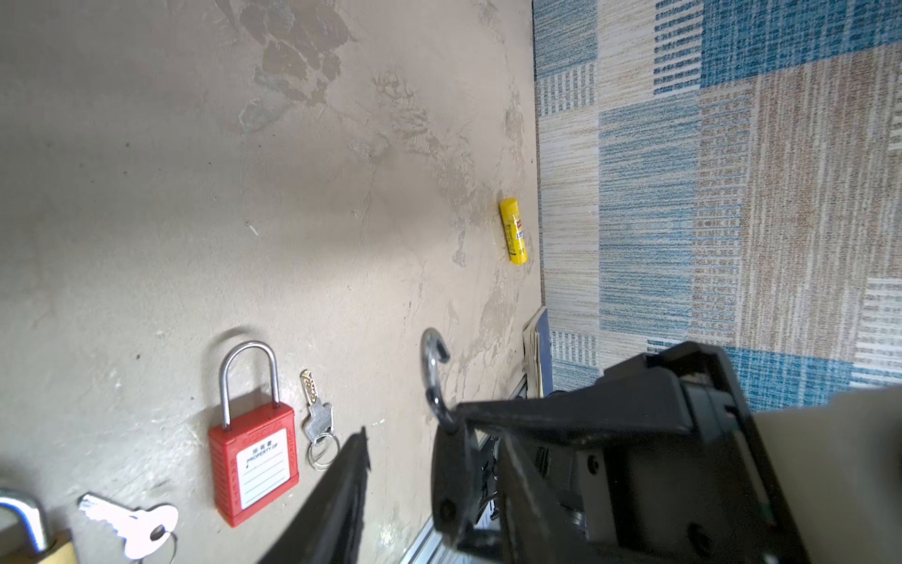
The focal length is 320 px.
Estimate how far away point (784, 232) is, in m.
0.47
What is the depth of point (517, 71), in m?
0.51
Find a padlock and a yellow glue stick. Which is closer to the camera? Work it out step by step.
Padlock: pixel (252, 445), depth: about 16.9 cm
Yellow glue stick: pixel (509, 206), depth: about 45.9 cm
Depths: 16.9 < 45.9
Closer: padlock
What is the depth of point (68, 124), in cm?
12.6
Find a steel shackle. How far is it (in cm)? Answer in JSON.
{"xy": [245, 345], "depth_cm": 17.5}
